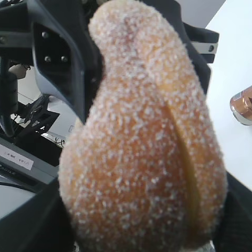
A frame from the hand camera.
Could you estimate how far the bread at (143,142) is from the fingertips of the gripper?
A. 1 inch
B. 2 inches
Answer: B.
